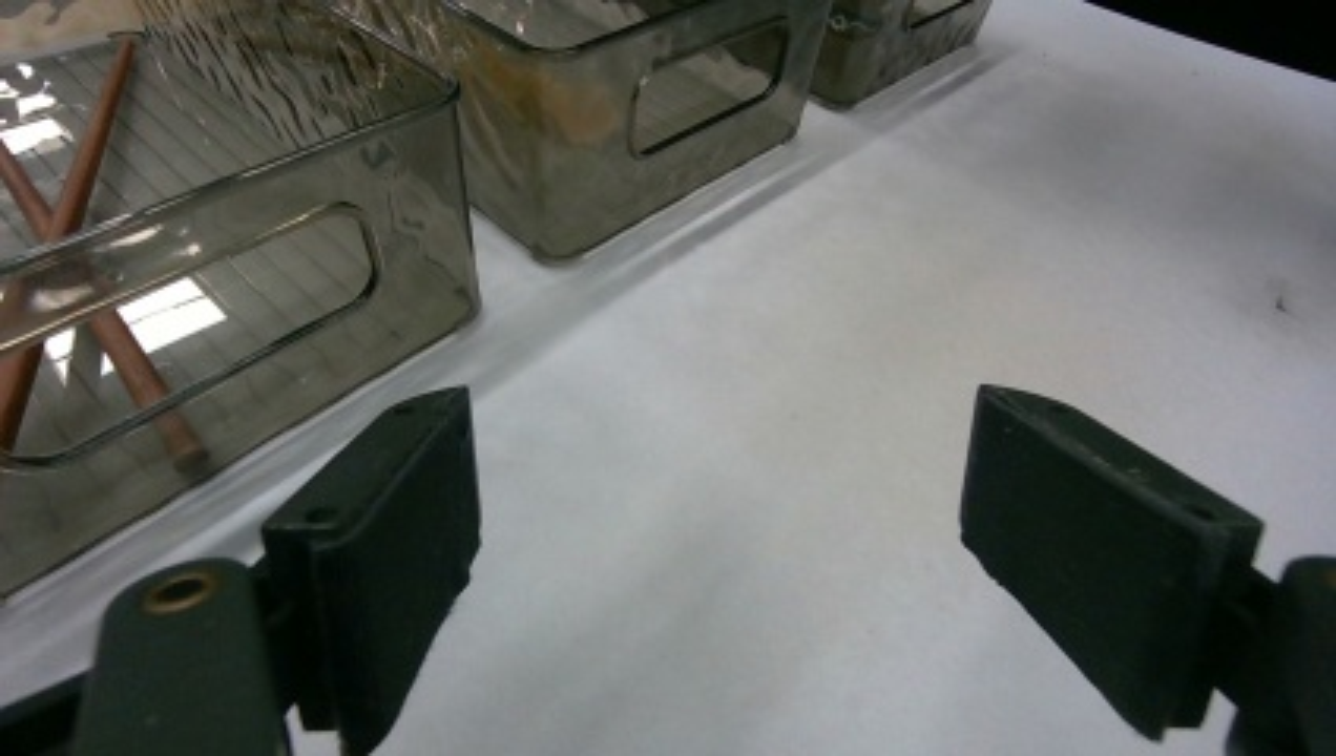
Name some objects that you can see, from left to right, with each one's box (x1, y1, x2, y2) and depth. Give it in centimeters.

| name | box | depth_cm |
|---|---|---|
| transparent gray plastic bin | [0, 0, 479, 595] | 14.7 |
| brown wooden stick | [0, 38, 208, 469] | 18.2 |
| transparent gray plastic bin | [331, 0, 829, 261] | 20.5 |
| transparent gray plastic bin | [813, 0, 989, 110] | 31.5 |

